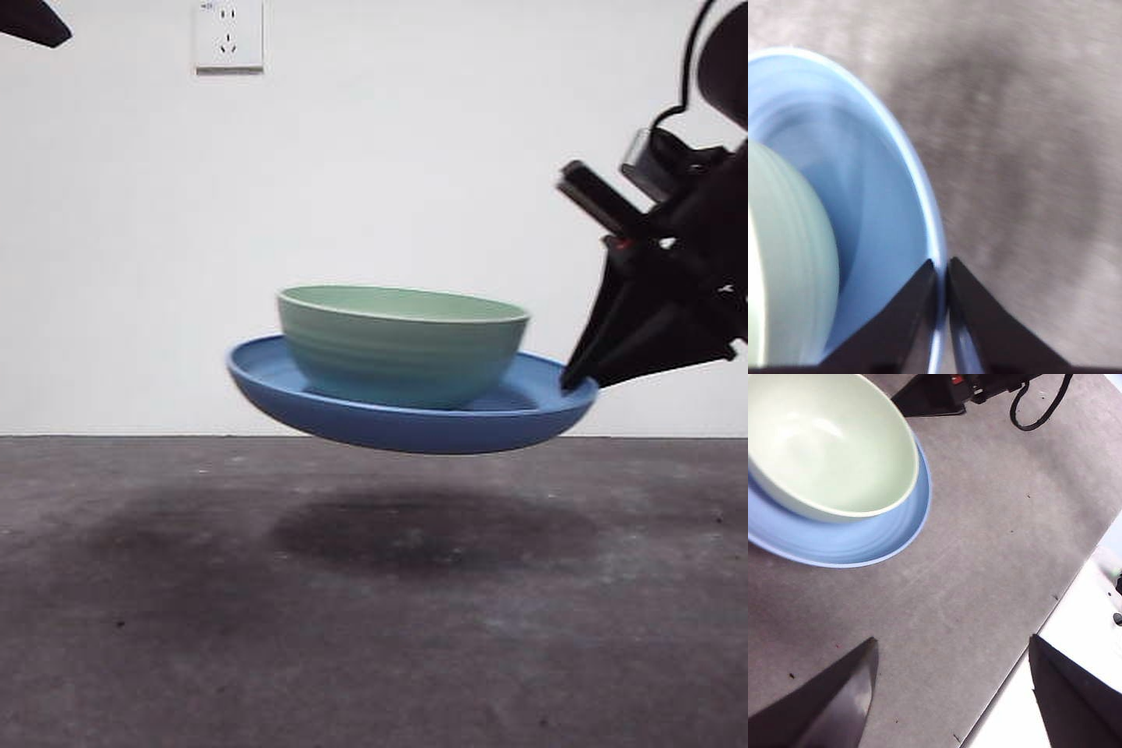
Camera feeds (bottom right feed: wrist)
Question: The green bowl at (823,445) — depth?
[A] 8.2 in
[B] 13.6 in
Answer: [B] 13.6 in

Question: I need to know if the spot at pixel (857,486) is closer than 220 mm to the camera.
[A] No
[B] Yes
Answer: [A] No

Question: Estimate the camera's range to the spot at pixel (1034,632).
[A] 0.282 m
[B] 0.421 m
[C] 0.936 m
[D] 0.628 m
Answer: [B] 0.421 m

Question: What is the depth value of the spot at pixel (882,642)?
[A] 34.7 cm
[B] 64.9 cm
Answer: [A] 34.7 cm

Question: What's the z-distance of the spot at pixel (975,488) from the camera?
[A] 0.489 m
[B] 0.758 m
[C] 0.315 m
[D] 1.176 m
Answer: [A] 0.489 m

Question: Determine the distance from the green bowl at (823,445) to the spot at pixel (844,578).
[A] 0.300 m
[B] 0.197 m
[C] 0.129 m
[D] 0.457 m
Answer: [C] 0.129 m

